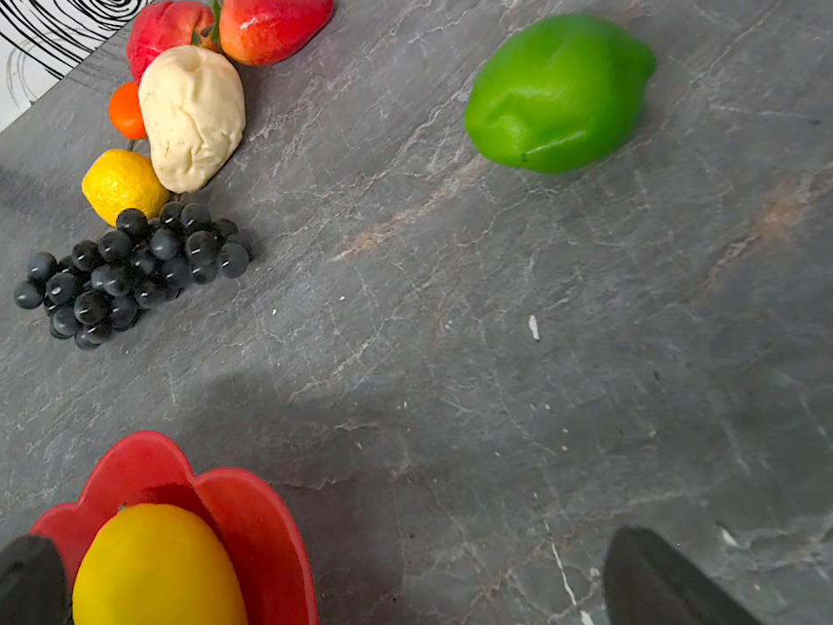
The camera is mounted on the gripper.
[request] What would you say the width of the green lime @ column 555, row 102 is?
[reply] I'd say 5.7 centimeters.
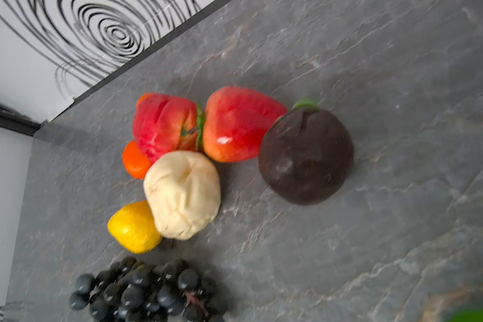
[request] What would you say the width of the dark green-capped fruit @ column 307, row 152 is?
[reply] I'd say 5.7 centimeters.
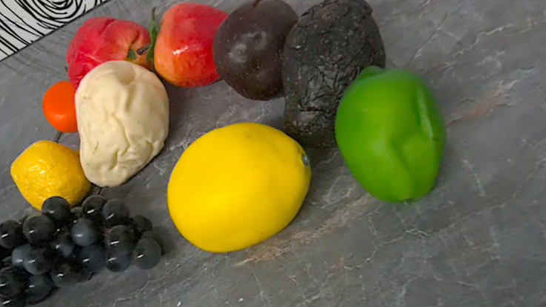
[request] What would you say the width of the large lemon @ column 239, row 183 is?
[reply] I'd say 8.0 centimeters.
